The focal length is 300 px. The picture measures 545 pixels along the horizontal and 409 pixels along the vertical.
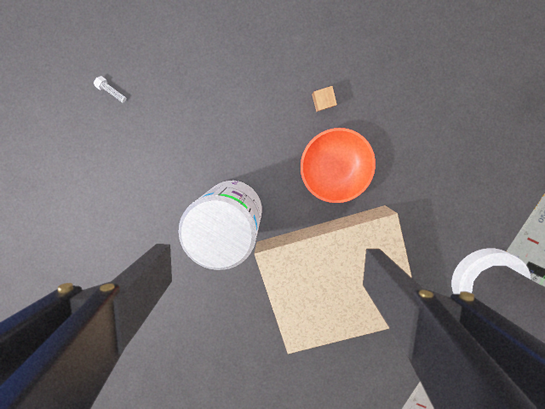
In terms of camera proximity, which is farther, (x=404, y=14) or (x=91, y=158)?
(x=91, y=158)

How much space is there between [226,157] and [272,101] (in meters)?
0.086

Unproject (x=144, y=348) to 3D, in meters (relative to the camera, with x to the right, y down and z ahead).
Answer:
(-0.186, 0.208, 0.439)

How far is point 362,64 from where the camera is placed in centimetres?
35.1

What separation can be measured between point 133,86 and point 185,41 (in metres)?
0.082

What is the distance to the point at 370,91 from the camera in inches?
14.06

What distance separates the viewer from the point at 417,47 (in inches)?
13.62

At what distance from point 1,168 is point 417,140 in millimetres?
524

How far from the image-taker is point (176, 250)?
40.5 cm

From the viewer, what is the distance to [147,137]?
0.374m

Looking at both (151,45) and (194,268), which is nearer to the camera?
(151,45)

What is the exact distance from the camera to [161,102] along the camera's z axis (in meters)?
0.365

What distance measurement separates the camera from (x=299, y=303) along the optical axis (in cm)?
37.1

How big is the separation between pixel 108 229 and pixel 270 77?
0.285 m

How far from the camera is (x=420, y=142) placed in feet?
1.210

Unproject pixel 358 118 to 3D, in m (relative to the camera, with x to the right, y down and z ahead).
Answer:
(0.104, -0.103, 0.364)
